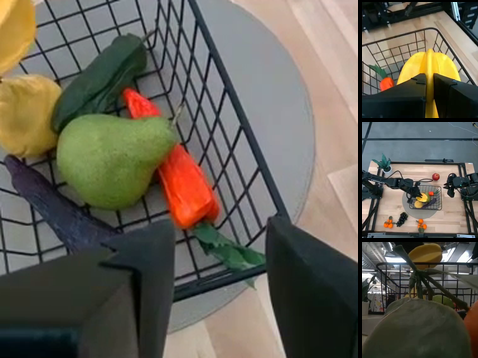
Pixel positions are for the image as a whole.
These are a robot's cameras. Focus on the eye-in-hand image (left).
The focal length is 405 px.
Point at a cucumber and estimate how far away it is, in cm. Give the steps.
Location: (98, 80)
Edge pixels: (83, 70), (115, 102)
Size in the image = sqrt((115 - 83)^2 + (102 - 70)^2) = 45 px
True size ≈ 4.2 cm
Distance from the camera = focal length * true size / size in the image = 405 * 4.2 / 45 = 37.8 cm
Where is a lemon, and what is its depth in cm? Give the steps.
Location: (24, 116)
Edge pixels: (23, 75), (23, 158)
Size in the image = 158 - 75 = 83 px
True size ≈ 7.2 cm
Distance from the camera = focal length * true size / size in the image = 405 * 7.2 / 83 = 35.1 cm
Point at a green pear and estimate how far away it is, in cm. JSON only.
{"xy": [111, 159], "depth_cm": 29.8}
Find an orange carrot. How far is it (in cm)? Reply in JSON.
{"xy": [178, 180], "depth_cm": 32.2}
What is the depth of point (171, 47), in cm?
41.4
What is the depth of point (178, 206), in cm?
31.7
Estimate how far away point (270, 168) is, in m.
0.354
